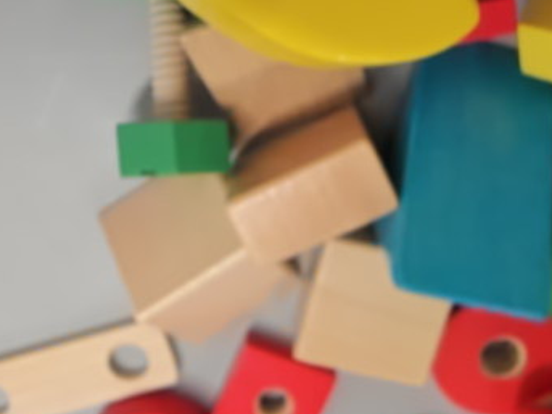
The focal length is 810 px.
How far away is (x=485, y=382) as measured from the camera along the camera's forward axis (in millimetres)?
275

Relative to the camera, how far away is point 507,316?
0.27 meters

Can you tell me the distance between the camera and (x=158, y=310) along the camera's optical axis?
253mm

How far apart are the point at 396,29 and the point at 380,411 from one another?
0.535ft

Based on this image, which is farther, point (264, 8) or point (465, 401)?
point (465, 401)

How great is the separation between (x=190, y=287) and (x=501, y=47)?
121 mm

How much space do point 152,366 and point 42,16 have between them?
0.398 feet

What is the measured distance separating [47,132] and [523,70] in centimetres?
14.8

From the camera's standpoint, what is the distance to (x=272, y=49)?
0.18 meters

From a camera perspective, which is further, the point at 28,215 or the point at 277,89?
the point at 28,215

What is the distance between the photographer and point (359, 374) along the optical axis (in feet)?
0.95

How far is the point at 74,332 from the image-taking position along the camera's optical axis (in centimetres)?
28.6

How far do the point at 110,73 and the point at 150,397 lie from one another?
113 mm

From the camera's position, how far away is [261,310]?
0.28m

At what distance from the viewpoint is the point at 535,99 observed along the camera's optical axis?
9.61 inches

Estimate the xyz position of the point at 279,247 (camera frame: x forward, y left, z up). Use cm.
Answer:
(22.9, -0.1, -1.1)

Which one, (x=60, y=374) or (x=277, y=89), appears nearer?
(x=277, y=89)

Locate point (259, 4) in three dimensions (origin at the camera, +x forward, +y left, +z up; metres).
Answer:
(0.171, 0.003, 0.043)

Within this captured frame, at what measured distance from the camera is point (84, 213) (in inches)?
10.71

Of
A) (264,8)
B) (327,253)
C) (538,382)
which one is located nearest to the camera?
(264,8)

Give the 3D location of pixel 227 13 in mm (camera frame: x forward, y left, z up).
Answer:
(175, 10, 41)

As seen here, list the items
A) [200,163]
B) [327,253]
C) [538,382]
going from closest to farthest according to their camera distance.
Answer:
[200,163], [327,253], [538,382]

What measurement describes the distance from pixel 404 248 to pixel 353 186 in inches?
0.87
